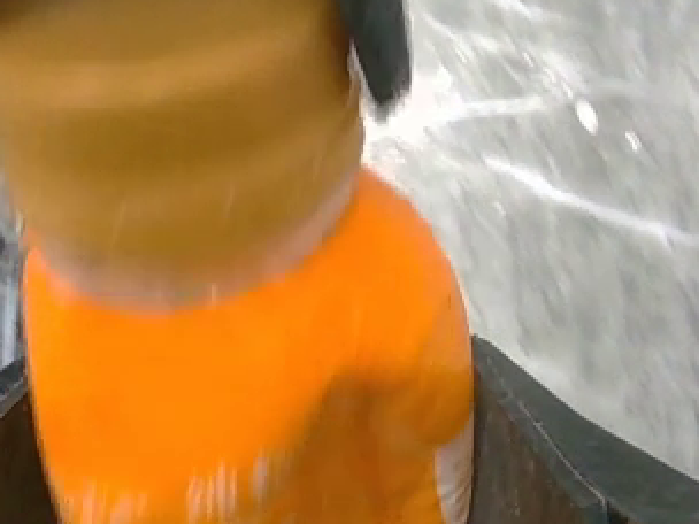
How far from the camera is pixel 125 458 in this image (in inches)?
3.86

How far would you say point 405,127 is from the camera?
292mm

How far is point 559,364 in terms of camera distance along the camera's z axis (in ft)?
0.90

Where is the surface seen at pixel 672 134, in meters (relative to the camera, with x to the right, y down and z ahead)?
(0.095, -0.038, 0.271)

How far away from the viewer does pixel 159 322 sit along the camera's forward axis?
3.79 inches

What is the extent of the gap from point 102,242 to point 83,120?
1.4cm

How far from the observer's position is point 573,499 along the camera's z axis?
86 millimetres

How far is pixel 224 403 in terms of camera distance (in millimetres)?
97

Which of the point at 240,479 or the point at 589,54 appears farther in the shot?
the point at 589,54

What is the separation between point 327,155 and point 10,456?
0.06m

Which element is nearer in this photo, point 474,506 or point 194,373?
point 194,373

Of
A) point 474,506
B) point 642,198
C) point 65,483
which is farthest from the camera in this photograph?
point 642,198

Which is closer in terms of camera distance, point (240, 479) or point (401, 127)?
point (240, 479)

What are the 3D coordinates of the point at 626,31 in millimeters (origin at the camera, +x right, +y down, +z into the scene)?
(84, -70, 277)

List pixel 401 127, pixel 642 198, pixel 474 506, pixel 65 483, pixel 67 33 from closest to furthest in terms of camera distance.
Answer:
pixel 67 33 → pixel 65 483 → pixel 474 506 → pixel 642 198 → pixel 401 127

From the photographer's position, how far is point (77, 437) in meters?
0.10

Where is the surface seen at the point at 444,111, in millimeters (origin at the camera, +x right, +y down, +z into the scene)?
(30, -48, 290)

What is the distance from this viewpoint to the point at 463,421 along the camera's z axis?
0.12 metres

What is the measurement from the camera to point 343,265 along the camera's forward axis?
0.10 meters

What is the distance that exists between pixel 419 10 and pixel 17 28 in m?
0.23

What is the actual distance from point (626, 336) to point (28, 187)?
0.22 m
